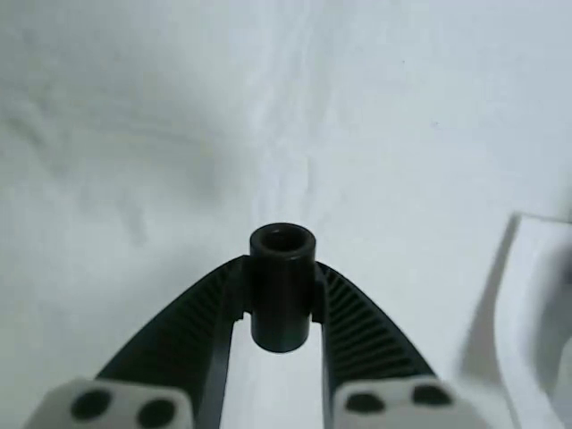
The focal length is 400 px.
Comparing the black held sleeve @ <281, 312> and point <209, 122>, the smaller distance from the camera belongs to the black held sleeve @ <281, 312>.
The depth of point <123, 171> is seventeen centimetres.
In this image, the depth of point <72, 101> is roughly sixteen centimetres.
